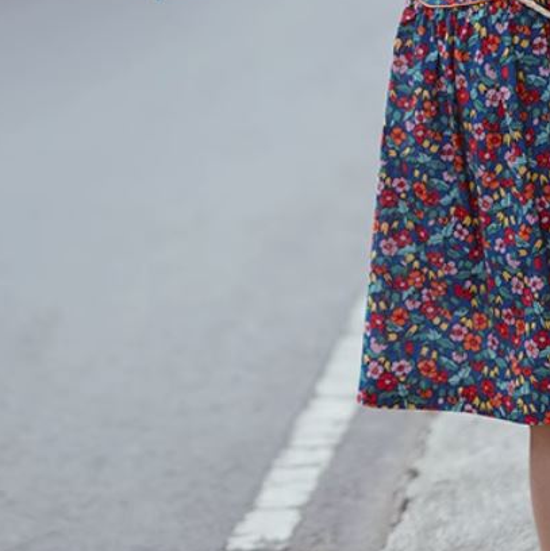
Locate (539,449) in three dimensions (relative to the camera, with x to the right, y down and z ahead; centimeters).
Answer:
(41, 27, 317)

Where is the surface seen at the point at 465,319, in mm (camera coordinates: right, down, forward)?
(290, 67, 3134)

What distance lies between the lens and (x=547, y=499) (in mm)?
3174

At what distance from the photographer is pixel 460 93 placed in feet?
10.0

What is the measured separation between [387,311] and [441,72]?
381mm

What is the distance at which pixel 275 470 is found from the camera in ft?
15.4

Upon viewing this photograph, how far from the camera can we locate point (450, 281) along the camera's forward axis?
123 inches

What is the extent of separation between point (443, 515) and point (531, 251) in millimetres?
1256

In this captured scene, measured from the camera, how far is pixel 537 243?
3.01 m

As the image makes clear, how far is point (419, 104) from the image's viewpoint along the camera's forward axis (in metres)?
3.09

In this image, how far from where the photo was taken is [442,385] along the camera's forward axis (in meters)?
3.16

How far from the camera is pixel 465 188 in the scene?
311cm

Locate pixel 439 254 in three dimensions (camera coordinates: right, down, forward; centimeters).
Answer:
(25, -3, 313)

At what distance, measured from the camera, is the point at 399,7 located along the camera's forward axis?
13.9m

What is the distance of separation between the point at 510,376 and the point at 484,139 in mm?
355
